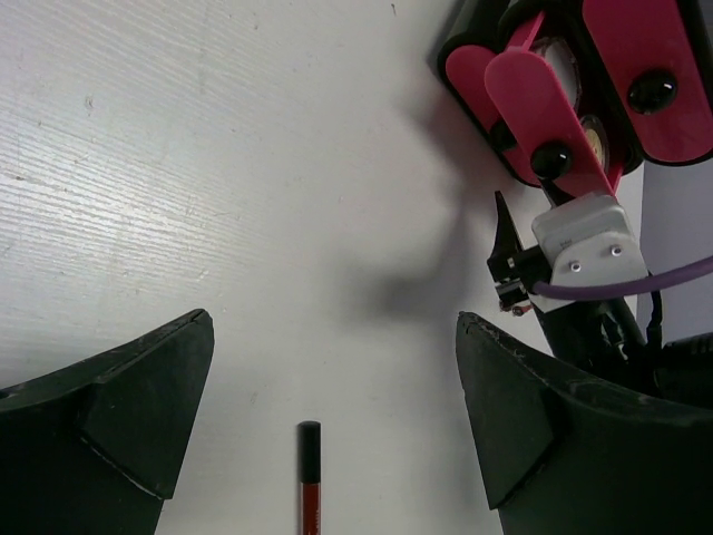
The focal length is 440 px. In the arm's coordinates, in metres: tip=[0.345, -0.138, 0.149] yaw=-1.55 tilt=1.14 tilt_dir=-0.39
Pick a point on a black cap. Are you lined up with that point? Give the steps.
Black cap: at (308, 429)
Where the gripper would land if lowered straight down: (185, 317)
Error right in the image: about 0.083 m
Error up in the image: about -0.076 m
Image right, in the arm's axes = (cos(yaw), sin(yaw)) = (cos(-1.55), sin(-1.55)) = (0.021, -1.000)
Image up, in the arm's axes = (-sin(yaw), cos(yaw)) = (1.000, 0.021)
Move = error right * image right + error up * image up = 0.083 * (0.021, -1.000) + (-0.076) * (1.000, 0.021) = (-0.074, -0.085) m
New position = tip + move = (0.345, -0.138) + (-0.074, -0.085) = (0.271, -0.223) m
Distance to move = sqrt((-0.074)^2 + (-0.085)^2) = 0.113 m
Lined up (within 0.02 m)? 0.113 >= 0.02, so no
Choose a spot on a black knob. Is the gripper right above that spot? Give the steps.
Black knob: at (652, 91)
Where the gripper would land if lowered straight down: (185, 317)
Error right in the image: about 0.263 m
Error up in the image: about 0.161 m
Image right, in the arm's axes = (cos(yaw), sin(yaw)) = (cos(-1.55), sin(-1.55)) = (0.021, -1.000)
Image up, in the arm's axes = (-sin(yaw), cos(yaw)) = (1.000, 0.021)
Move = error right * image right + error up * image up = 0.263 * (0.021, -1.000) + 0.161 * (1.000, 0.021) = (0.167, -0.260) m
New position = tip + move = (0.345, -0.138) + (0.167, -0.260) = (0.512, -0.398) m
Distance to move = sqrt(0.167^2 + (-0.260)^2) = 0.309 m
Lined up (within 0.02 m)? 0.309 >= 0.02, so no
